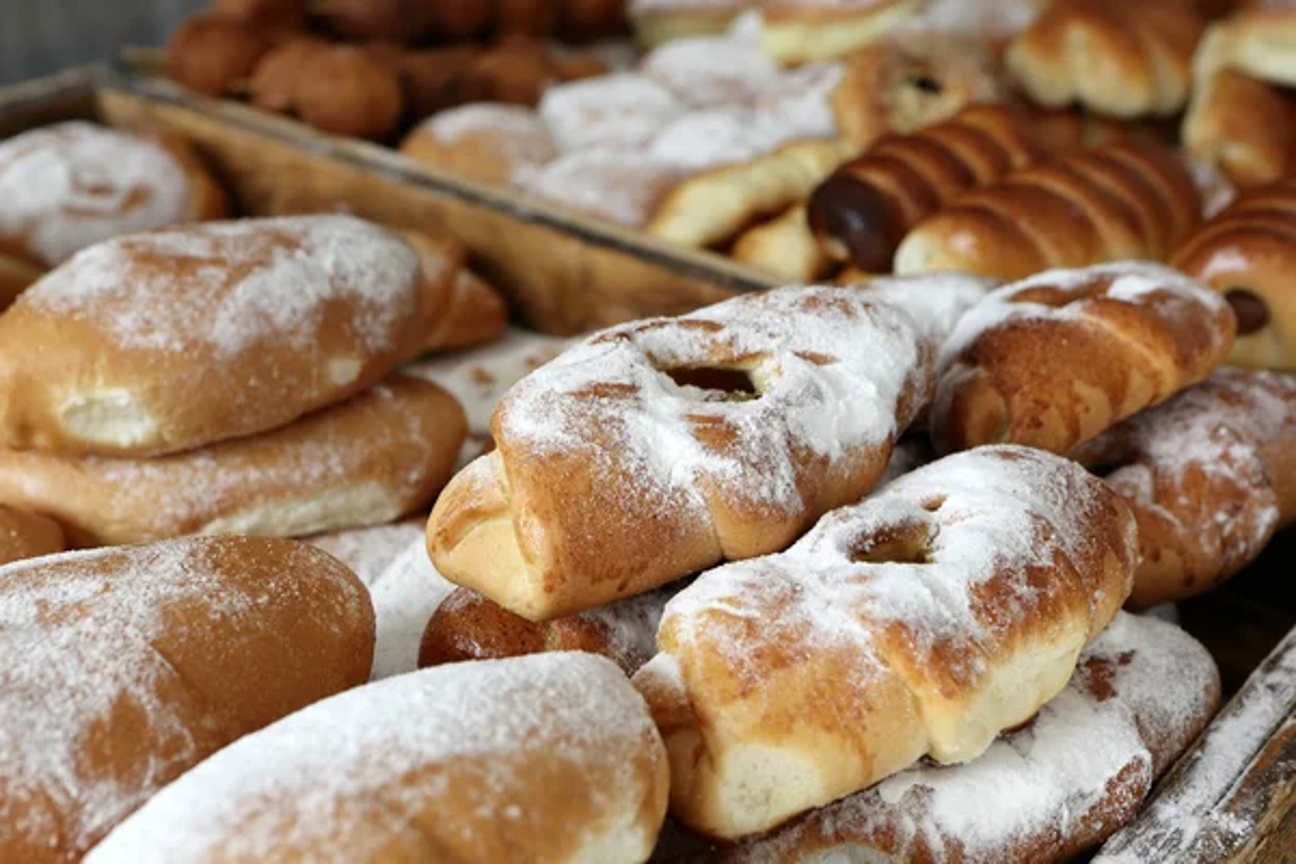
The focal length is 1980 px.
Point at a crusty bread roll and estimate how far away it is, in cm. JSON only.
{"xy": [679, 448], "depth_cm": 49.2}
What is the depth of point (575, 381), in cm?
50.5
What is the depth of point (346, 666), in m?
0.49
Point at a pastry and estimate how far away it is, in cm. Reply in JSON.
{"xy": [886, 638], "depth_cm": 45.4}
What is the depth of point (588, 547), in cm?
47.7
